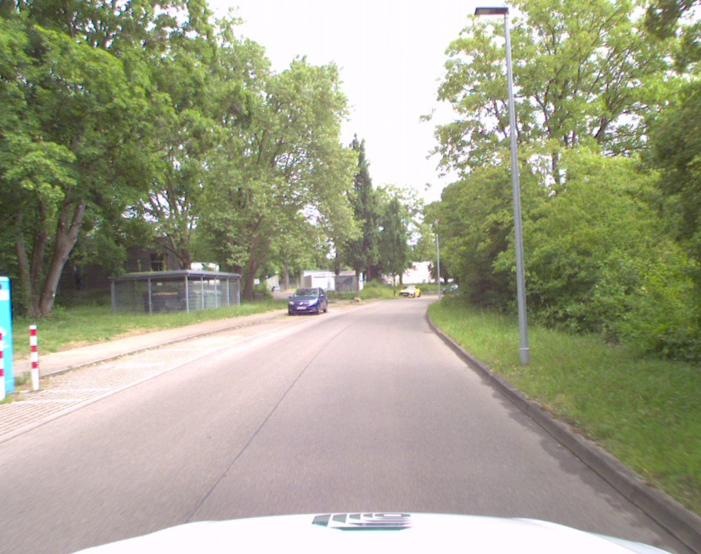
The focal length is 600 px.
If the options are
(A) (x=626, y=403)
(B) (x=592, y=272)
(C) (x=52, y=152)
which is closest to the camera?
(A) (x=626, y=403)

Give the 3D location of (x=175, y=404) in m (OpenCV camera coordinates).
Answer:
(-2.39, 1.72, 8.26)

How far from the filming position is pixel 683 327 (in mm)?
11024

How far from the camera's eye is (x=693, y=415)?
603 cm

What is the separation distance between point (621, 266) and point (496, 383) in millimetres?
5749

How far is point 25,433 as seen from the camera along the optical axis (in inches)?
263

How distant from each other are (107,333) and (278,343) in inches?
234

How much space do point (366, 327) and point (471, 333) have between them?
834cm

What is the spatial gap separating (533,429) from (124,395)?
5921 millimetres

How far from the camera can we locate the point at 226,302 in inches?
1508

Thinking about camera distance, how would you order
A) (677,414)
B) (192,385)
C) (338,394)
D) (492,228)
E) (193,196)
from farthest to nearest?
(193,196) > (492,228) > (192,385) > (338,394) > (677,414)

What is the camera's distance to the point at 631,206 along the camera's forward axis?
15895 millimetres

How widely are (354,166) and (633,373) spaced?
1646 inches

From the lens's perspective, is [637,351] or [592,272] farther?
[592,272]

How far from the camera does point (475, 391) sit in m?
8.91

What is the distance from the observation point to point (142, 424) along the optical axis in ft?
22.9

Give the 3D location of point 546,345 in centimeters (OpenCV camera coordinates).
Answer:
(383, 133, 1174)

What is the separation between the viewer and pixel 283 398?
863 cm

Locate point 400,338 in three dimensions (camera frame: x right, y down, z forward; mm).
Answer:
(1491, 1814, 17989)

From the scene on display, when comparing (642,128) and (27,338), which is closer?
(27,338)

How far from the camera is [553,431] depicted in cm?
603

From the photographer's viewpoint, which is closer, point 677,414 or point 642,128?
point 677,414

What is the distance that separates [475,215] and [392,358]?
35.4 feet
